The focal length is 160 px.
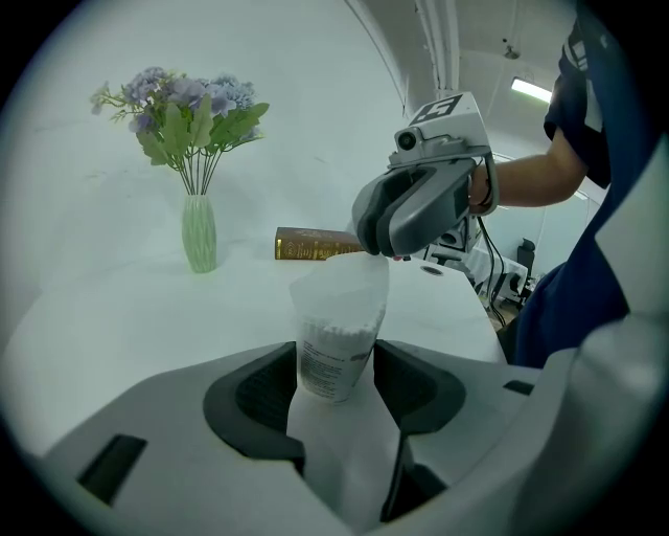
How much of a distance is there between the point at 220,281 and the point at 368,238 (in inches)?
9.71

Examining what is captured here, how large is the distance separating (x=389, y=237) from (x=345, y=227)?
93.0cm

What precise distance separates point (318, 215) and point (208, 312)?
0.635 metres

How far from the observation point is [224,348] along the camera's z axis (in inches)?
4.72

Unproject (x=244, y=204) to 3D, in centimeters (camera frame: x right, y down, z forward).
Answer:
(-26.7, -18.2, 40.7)

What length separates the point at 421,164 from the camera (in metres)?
0.117

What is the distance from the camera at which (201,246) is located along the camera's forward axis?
20.6cm

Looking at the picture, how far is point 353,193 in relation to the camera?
0.929 meters

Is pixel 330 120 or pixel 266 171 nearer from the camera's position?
pixel 266 171

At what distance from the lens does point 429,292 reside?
28.8cm

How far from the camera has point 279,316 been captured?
17.6 centimetres

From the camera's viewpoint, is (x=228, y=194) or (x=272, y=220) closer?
(x=228, y=194)

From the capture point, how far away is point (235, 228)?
408mm

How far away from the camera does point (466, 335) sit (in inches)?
6.78

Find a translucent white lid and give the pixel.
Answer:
[347, 281]

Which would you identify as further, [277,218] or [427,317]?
[277,218]

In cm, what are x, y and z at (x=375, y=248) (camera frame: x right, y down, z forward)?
(2.3, -1.1, 8.8)

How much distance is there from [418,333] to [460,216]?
14.7 centimetres
